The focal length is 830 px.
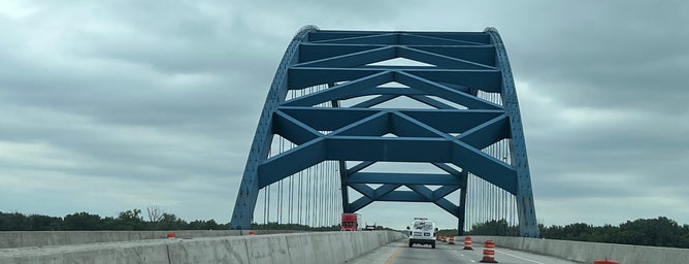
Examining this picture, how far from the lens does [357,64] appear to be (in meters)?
51.1

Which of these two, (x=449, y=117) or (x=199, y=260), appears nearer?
(x=199, y=260)

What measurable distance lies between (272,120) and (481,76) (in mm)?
13005

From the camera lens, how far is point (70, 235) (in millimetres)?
20879

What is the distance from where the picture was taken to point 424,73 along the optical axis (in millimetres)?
49247

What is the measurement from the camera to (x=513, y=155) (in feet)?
135

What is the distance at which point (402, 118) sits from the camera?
42.2 meters

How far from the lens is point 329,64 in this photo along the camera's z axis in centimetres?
5063

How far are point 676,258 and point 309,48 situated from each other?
35404mm

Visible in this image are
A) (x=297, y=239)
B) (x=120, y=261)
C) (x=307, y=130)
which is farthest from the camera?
(x=307, y=130)

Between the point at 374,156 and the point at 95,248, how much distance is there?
33465 mm

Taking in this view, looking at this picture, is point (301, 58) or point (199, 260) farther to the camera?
point (301, 58)

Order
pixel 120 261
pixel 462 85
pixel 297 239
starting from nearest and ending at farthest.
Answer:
pixel 120 261, pixel 297 239, pixel 462 85

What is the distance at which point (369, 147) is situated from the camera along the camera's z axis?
40.3 m

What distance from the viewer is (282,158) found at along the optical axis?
128ft

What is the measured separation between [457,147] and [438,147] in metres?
0.94

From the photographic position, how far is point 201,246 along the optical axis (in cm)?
1005

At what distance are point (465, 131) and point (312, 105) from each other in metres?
8.71

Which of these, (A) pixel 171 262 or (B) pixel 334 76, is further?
(B) pixel 334 76

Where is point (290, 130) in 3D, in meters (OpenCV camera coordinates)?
(-2.75, -0.08, 42.28)

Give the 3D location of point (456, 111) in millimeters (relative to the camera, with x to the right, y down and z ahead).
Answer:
(5861, -1054, 43590)

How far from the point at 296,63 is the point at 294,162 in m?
13.5

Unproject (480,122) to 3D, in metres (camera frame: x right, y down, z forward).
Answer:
(7.10, -0.51, 43.56)
